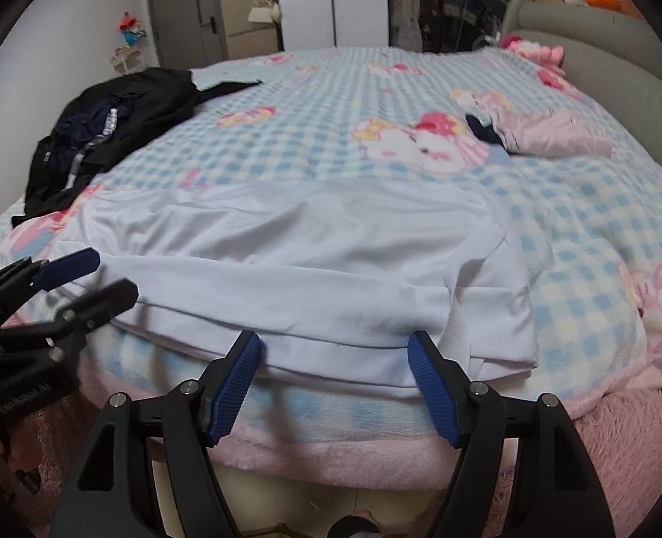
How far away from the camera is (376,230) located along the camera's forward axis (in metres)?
0.136

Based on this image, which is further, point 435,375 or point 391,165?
point 391,165

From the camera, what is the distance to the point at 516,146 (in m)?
0.247

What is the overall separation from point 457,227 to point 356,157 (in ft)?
0.513

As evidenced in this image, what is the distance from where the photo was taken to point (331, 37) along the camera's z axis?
1369 millimetres

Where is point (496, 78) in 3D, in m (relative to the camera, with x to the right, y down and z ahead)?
(0.452, -0.519, 0.479)

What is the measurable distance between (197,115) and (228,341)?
1.869ft

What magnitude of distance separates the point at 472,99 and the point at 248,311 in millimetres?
610

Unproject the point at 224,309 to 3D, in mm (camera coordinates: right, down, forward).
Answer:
(-54, 21, 126)

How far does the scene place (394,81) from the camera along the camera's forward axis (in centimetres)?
53.5

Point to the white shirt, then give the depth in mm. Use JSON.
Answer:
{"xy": [298, 252], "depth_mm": 137}

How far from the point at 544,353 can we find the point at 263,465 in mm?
169

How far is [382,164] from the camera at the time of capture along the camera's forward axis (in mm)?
226

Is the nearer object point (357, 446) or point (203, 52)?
point (357, 446)

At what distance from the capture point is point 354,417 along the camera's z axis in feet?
0.366

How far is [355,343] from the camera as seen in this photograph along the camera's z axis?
4.55 inches

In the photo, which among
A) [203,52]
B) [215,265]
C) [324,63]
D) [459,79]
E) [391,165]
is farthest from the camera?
[203,52]

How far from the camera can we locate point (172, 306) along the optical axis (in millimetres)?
129
